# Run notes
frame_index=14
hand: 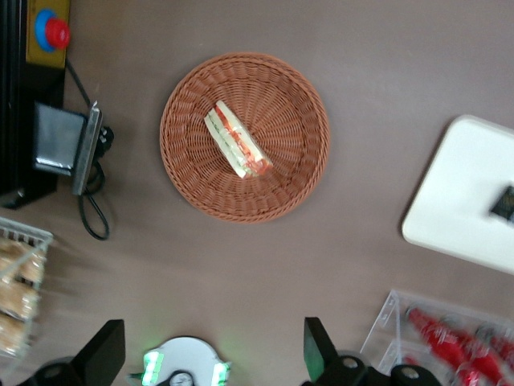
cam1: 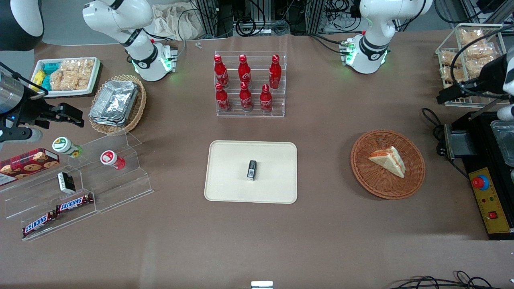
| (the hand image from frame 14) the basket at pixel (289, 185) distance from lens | 59 cm |
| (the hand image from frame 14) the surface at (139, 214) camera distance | 63 cm |
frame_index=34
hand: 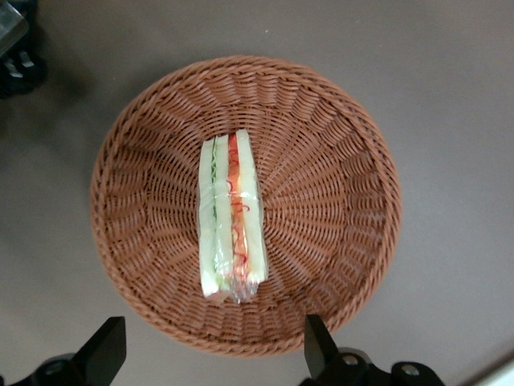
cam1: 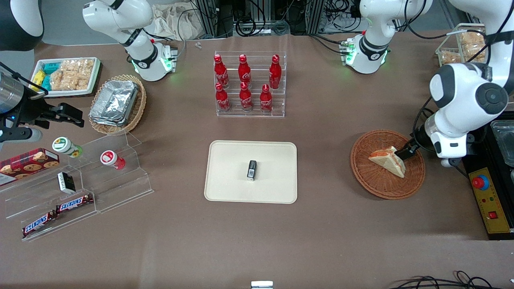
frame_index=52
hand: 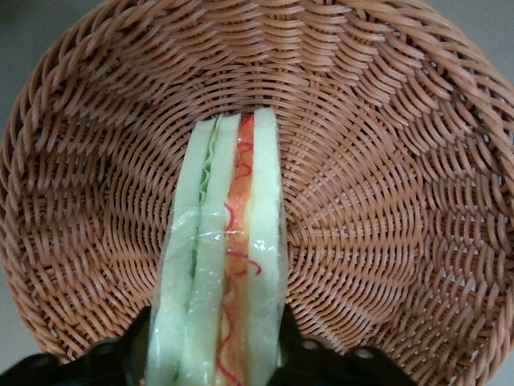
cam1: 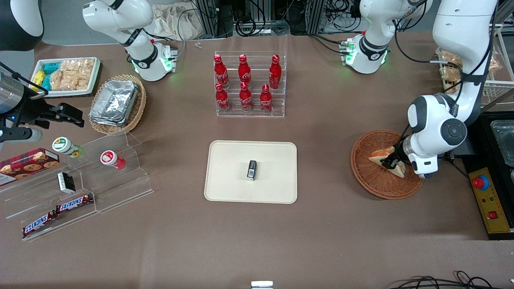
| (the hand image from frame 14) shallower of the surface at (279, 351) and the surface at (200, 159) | The surface at (200, 159) |
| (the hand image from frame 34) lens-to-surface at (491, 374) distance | 39 cm |
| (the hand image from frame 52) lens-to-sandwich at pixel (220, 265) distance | 12 cm |
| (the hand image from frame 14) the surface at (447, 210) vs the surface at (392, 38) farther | The surface at (447, 210) |
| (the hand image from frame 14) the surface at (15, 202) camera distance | 49 cm |
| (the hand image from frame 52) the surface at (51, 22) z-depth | 20 cm |
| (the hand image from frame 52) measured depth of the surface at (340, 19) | 14 cm |
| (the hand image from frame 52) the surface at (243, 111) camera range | 19 cm |
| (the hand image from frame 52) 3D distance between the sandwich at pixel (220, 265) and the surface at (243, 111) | 10 cm |
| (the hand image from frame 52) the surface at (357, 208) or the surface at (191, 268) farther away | The surface at (357, 208) |
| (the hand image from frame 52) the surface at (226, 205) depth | 13 cm |
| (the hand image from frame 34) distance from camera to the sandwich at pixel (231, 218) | 25 cm |
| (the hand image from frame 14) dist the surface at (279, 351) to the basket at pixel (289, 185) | 42 cm |
